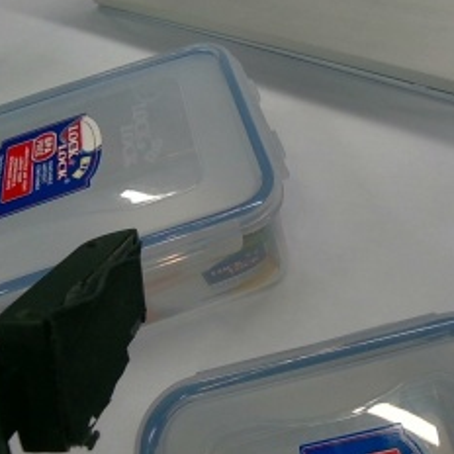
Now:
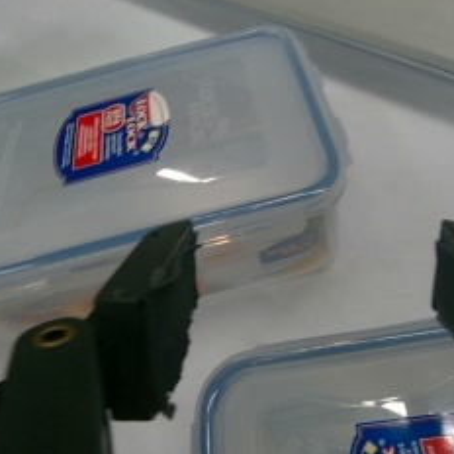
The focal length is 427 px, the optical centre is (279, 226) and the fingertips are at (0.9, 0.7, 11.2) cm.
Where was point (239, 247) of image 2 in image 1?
[179, 269]
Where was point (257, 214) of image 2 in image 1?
[192, 234]
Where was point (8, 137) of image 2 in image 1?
out of view
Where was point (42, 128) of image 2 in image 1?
out of view
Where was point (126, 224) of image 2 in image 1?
[59, 253]
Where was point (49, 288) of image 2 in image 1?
out of view
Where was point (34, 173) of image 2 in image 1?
out of view
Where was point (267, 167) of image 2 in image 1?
[201, 185]
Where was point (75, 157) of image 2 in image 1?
[4, 190]
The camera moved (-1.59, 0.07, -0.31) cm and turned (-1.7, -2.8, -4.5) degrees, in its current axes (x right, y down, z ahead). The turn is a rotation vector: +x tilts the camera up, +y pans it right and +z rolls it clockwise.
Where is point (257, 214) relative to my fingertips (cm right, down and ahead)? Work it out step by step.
Same point in image 1: (192, 234)
Lens distortion: small
Corrected for the turn = (192, 234) rotated by (1.7, 2.8, 4.5) degrees = (214, 215)
Parallax in x = 214 - 257 = -43 px
Pixels from centre = 214 - 279 = -65 px
Depth = (focal length * move right - pixels from centre * move ahead) / parallax = (427 * (-1.59) - (-65) * (-0.31)) / (-43) = (-678.93 - 20.15) / (-43) = -699.08 / (-43) = 16.3 cm
Right of the camera = (x - centre x) * depth / focal length = (257 - 279) * 16.3 / 427 = -0.8 cm
Down from the camera = (y - centre y) * depth / focal length = (214 - 226) * 16.3 / 427 = -0.5 cm
Offset = (right, down, depth) - fingertips = (-0.8, -0.5, 16.3) - (0.9, 0.7, 11.2) = (-1.7, -1.2, 5.1) cm
Between the fingers? no
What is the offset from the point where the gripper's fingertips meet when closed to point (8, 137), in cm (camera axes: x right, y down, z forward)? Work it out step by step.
Same point in image 1: out of view, so can't triangulate
Depth by eye ≈ 20.4 cm
Right of the camera = (x - centre x) * depth / focal length = (8 - 279) * 20.4 / 427 = -12.9 cm
Down from the camera = (y - centre y) * depth / focal length = (137 - 226) * 20.4 / 427 = -4.3 cm
Offset = (right, down, depth) - fingertips = (-12.9, -4.3, 20.4) - (0.9, 0.7, 11.2) = (-13.8, -5.0, 9.2) cm
Between the fingers? no
